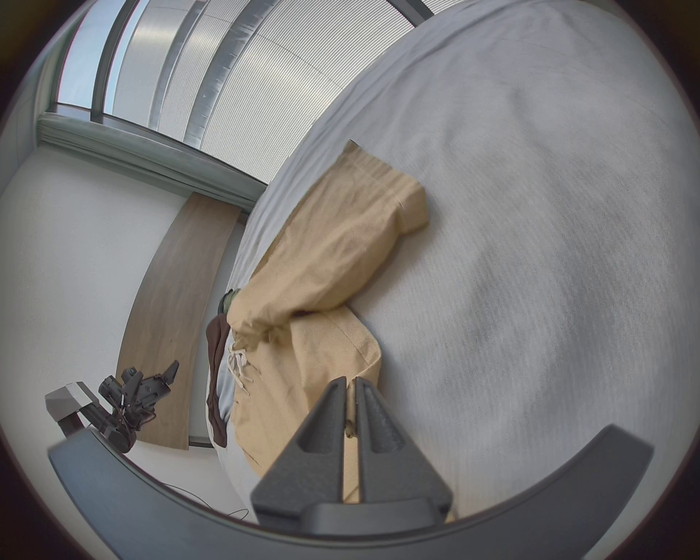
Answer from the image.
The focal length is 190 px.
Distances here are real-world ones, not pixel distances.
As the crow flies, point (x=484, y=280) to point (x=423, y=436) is 9.0 cm.
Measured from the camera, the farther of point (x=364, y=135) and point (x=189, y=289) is point (x=189, y=289).
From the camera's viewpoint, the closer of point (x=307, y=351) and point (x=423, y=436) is point (x=423, y=436).
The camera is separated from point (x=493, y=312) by 7.6 cm.
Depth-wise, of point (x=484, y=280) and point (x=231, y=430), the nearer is point (x=484, y=280).
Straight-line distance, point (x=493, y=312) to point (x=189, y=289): 120.7 cm.
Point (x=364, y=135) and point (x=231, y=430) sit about 67.9 cm from each other.
